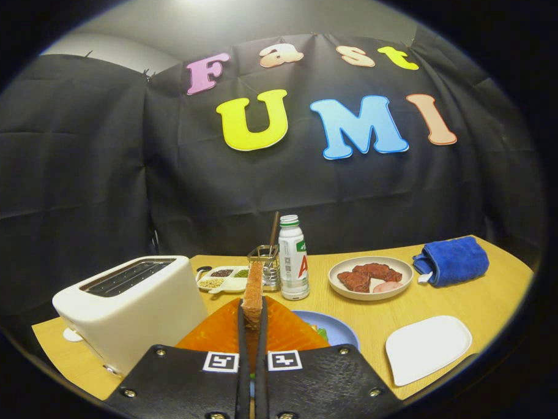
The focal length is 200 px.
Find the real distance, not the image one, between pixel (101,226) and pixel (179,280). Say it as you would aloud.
six hundred fifty-one millimetres
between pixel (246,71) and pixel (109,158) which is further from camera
pixel (246,71)
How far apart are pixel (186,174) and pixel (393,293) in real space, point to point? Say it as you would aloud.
eight hundred forty-one millimetres
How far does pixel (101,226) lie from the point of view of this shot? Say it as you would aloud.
five hundred thirty-seven millimetres
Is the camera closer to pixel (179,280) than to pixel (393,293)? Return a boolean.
true
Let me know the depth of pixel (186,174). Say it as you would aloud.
seven hundred fifty-one millimetres
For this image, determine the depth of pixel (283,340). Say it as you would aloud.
seventy-eight millimetres
